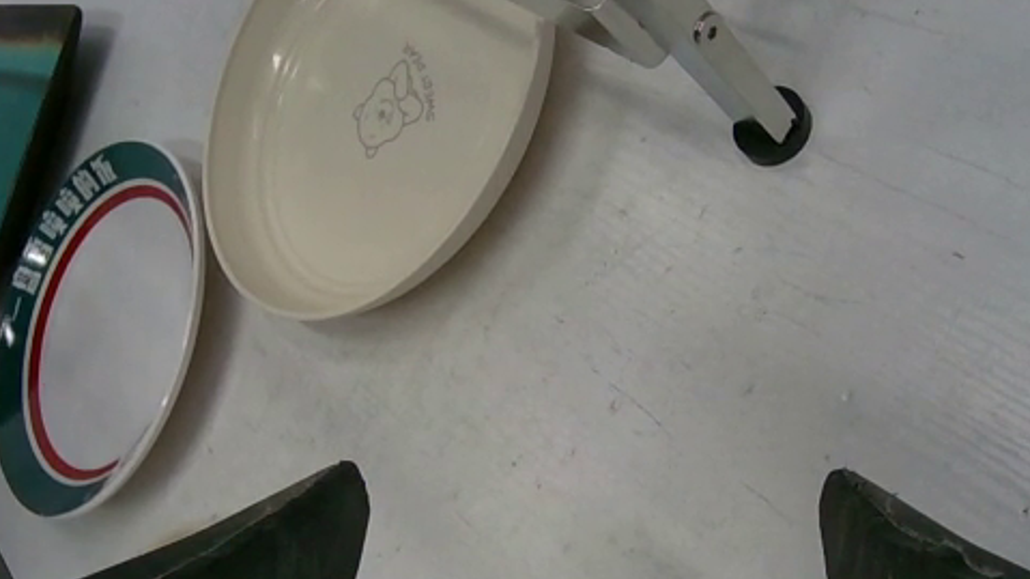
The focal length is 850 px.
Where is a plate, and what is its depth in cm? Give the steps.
Location: (106, 291)
Edge pixels: (54, 516), (143, 143)
Size in the image = √((143 - 54)² + (516 - 143)²) = 383 px
True size ≈ 19.6 cm
Distance from the camera = focal length · true size / size in the image = 850 · 19.6 / 383 = 43.5 cm
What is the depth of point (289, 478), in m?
0.360
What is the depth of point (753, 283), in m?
0.258
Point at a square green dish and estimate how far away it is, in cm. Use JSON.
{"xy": [7, 69], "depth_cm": 57.8}
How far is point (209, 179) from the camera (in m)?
0.385
